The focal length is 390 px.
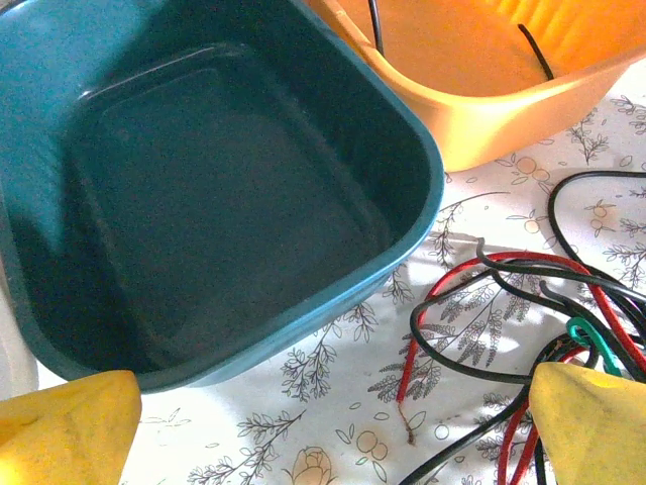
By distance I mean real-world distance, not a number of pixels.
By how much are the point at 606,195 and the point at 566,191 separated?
0.84 inches

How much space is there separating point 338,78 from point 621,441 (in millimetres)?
179

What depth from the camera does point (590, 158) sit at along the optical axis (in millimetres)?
232

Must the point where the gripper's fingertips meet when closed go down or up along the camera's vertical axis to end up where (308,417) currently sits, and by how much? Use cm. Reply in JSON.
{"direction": "down", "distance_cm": 4.2}

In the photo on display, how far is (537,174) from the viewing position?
228 mm

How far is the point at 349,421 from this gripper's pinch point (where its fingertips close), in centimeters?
8.8

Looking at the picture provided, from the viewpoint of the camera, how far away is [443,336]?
18.6 cm

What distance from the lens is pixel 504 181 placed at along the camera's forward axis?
22.6cm

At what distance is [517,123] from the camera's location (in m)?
0.191

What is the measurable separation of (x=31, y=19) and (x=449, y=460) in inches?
12.18

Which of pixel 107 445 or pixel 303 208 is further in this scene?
pixel 303 208

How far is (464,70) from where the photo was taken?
267 millimetres

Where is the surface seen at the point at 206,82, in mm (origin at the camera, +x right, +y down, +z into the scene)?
(-83, -112, 272)

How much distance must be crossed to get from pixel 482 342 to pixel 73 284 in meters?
0.187

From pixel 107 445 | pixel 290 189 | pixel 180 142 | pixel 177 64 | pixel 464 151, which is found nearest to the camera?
pixel 107 445

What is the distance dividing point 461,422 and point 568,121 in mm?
178

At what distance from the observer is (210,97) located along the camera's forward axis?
0.265 meters

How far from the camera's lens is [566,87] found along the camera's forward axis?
0.173 m

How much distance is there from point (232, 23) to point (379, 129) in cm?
16.9

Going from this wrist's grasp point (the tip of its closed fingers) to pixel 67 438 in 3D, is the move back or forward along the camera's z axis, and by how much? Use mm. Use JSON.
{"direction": "back", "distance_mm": 23}

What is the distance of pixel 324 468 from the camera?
16.2 cm

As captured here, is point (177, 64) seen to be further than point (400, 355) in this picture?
Yes

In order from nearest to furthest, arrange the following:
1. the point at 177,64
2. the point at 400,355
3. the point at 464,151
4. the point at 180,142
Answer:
1. the point at 400,355
2. the point at 464,151
3. the point at 180,142
4. the point at 177,64

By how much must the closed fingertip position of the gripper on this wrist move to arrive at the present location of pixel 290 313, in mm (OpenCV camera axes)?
(-13, -12, 31)

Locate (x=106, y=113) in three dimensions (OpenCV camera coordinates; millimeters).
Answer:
(-147, -86, 260)

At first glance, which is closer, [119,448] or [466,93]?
[119,448]

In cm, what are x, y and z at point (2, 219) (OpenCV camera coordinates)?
(-12.3, -0.9, 14.8)
